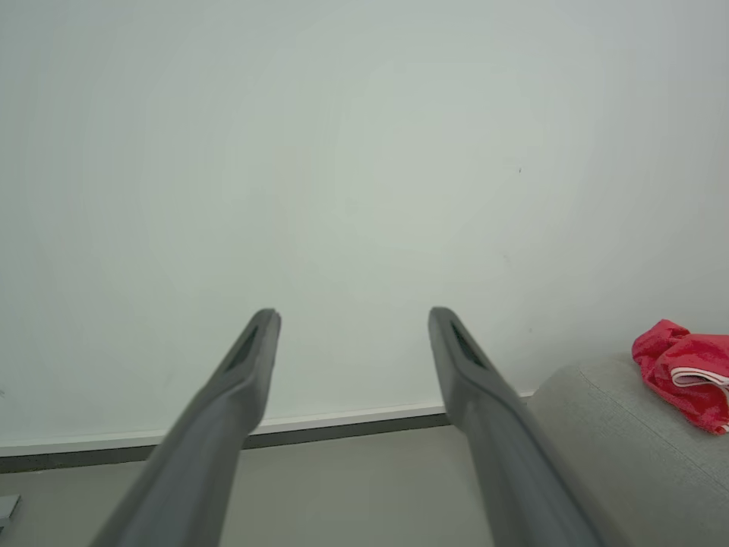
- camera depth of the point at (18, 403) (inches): 21.8
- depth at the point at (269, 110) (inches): 20.7
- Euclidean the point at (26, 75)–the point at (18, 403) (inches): 19.9
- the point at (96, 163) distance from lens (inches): 18.9
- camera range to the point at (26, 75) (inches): 16.6
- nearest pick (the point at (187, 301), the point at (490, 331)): point at (187, 301)
